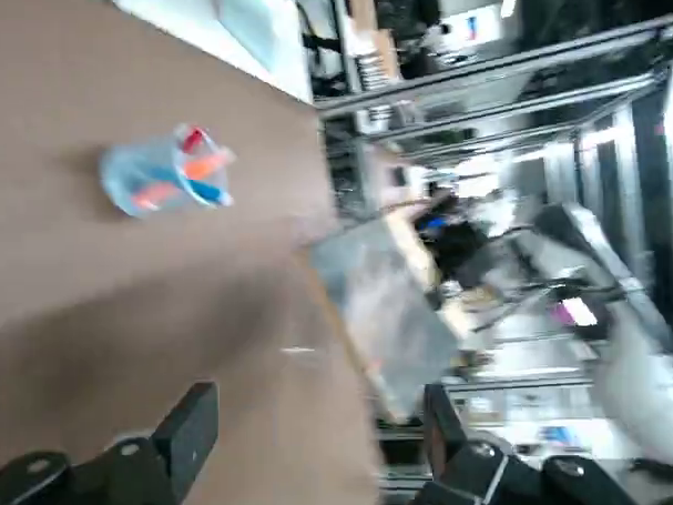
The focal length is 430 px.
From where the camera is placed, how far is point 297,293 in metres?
0.936

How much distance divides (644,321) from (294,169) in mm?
760

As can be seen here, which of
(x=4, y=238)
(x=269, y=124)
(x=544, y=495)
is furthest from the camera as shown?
(x=269, y=124)

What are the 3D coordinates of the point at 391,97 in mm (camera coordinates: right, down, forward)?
(151, -422, 1167)

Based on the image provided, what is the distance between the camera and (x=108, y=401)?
442 mm

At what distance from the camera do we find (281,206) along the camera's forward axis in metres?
0.918

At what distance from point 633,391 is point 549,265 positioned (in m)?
0.172

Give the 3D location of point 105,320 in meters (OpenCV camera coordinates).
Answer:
(-0.242, 0.071, 0.454)

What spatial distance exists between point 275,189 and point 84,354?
54.8 cm

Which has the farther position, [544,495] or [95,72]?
[95,72]

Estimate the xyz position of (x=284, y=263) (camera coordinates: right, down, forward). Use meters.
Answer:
(-0.107, 0.023, 0.896)

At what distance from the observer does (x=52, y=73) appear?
439 mm

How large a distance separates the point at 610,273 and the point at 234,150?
607mm

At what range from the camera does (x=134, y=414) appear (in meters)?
0.472

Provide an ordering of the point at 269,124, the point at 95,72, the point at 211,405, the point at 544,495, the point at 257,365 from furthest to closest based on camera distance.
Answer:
the point at 269,124 > the point at 257,365 > the point at 95,72 > the point at 211,405 > the point at 544,495

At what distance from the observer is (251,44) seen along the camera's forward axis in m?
0.881

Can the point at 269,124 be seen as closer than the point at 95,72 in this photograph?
No

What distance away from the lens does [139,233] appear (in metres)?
0.520

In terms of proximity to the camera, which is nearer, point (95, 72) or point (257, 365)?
point (95, 72)

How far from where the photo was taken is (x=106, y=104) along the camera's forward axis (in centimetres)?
50.1

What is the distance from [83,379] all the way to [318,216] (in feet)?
2.560

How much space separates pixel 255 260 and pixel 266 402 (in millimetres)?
249

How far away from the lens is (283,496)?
0.751m
